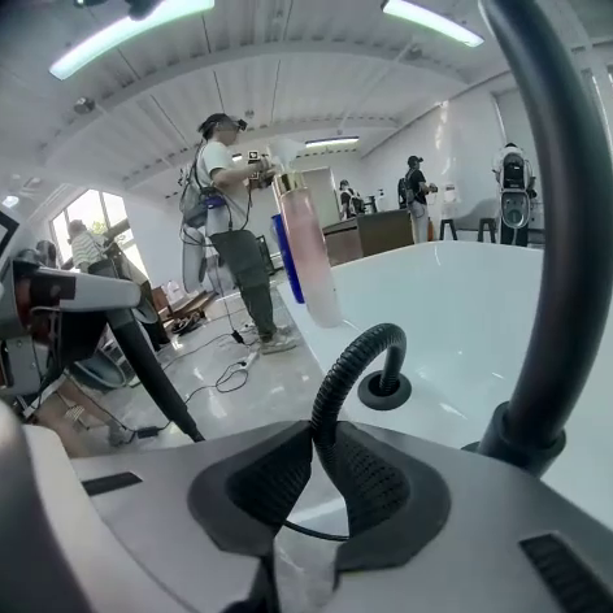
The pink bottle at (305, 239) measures 4.7 cm across.
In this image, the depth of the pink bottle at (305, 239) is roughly 24.3 cm.
